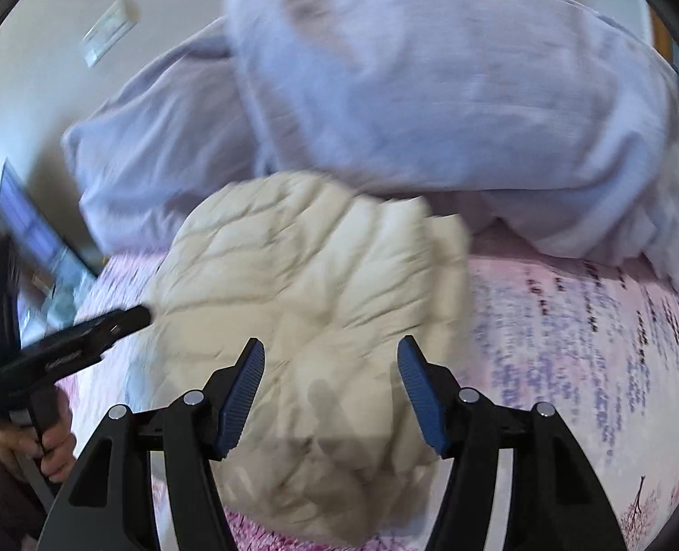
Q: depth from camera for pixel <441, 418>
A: 68 mm.
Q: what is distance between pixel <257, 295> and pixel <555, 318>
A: 261 mm.
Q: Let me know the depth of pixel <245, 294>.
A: 190 mm.
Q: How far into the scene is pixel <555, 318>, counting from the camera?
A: 198 mm.
